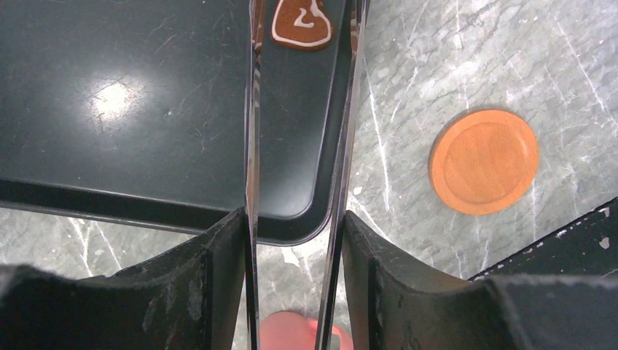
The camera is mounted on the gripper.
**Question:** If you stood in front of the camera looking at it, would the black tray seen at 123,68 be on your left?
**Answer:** no

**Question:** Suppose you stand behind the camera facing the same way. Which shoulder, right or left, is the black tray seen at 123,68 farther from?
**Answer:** right

